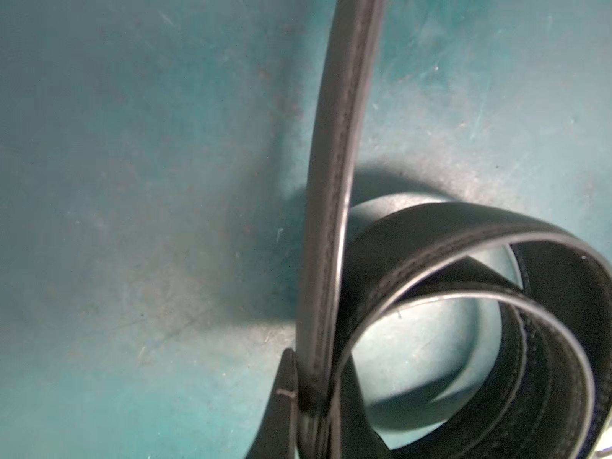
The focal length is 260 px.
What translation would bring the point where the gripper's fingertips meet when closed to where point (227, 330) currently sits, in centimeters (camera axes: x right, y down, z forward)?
(-3.4, -0.5, 2.2)

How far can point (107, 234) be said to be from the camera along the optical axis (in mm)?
105

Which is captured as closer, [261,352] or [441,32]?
[441,32]

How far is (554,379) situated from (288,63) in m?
0.161

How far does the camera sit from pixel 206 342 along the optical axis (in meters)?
0.119

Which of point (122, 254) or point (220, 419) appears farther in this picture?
point (220, 419)

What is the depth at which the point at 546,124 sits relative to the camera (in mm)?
103

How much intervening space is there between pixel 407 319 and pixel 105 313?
13.7 cm

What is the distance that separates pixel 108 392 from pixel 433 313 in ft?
0.519

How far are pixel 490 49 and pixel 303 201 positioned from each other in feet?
0.288

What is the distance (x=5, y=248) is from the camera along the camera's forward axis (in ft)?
0.342

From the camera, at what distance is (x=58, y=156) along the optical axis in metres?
0.097

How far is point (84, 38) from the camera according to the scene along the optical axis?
0.088m

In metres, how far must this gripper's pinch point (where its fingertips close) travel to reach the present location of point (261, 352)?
0.032

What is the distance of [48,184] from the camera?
0.099 meters

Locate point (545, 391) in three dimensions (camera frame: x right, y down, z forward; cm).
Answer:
(10.4, 6.6, 11.5)

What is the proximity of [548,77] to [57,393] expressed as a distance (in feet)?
0.817

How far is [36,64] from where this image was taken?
0.293ft

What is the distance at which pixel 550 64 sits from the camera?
0.098 meters

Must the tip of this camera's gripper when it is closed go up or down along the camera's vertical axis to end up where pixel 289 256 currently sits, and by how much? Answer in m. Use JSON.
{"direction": "up", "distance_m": 0.038}

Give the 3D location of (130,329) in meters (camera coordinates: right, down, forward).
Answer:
(-0.080, 0.042, 0.116)

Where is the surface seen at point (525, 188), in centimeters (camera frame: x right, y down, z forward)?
(9.2, -1.6, 10.9)

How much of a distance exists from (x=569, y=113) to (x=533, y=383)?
0.359ft

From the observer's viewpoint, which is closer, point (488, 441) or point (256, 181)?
point (256, 181)

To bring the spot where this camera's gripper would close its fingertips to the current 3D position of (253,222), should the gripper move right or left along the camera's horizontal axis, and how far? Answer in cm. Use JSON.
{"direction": "left", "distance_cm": 2.0}
